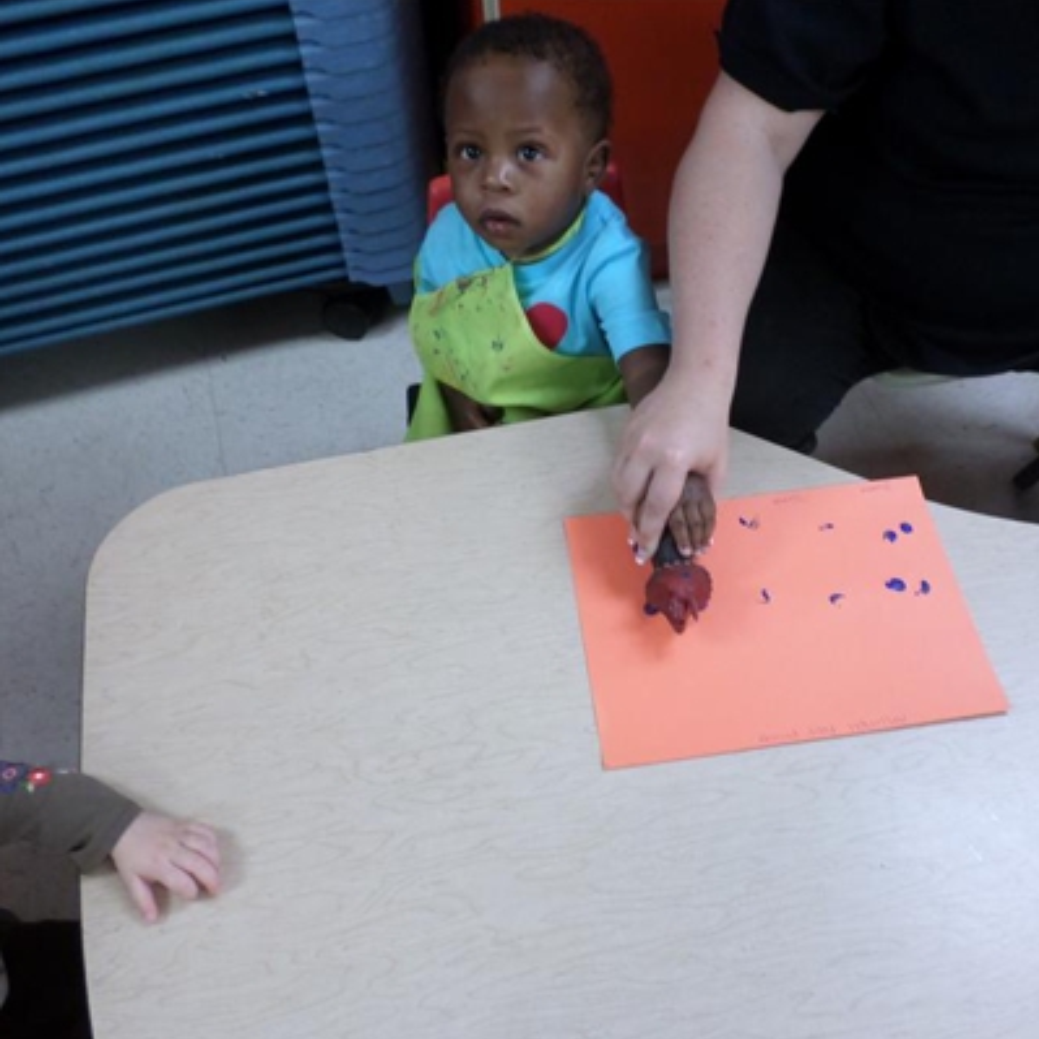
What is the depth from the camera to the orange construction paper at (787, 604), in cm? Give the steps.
Opposite edges: (583, 654), (965, 598)
Physical size across the line of sight ≈ 25.8 cm
Size in the image = √((965 - 583)² + (654 - 598)²) = 386 px
Focal length ≈ 1040 px
Depth = focal length × physical size / size in the image = 1040 × 25.8 / 386 = 69.5 cm
